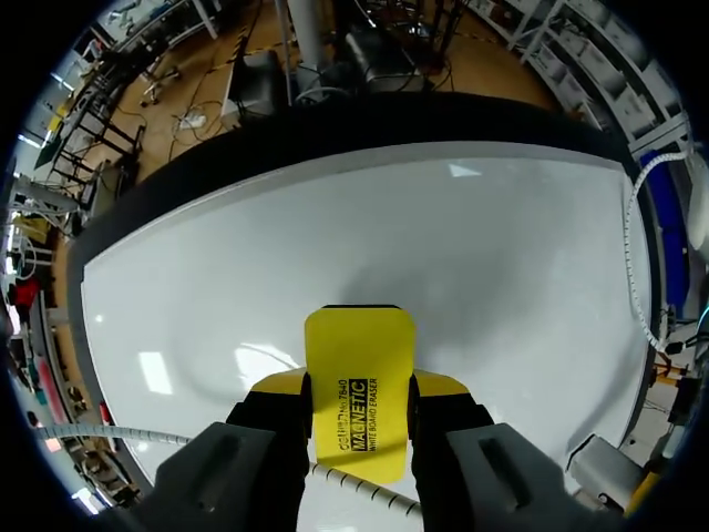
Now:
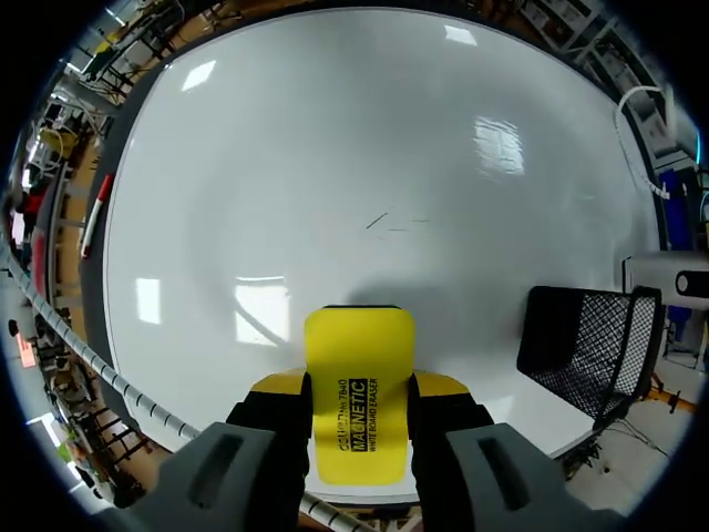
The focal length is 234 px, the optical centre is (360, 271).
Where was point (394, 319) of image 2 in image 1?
moved
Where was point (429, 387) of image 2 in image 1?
on the gripper
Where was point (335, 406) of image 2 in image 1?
moved
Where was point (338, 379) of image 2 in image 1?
moved
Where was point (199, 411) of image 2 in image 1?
out of view
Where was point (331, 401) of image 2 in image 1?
moved
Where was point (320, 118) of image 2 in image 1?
hidden
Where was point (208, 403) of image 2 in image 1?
out of view
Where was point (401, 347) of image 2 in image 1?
moved
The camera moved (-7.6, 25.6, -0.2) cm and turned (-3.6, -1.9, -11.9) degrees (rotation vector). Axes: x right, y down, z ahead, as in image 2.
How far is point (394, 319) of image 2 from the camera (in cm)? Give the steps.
In image 1: it moved, so can't triangulate
Depth ≈ 9.3 cm
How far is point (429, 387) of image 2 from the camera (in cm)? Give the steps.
In image 1: it moves with the camera, so can't triangulate
Depth ≈ 8.1 cm
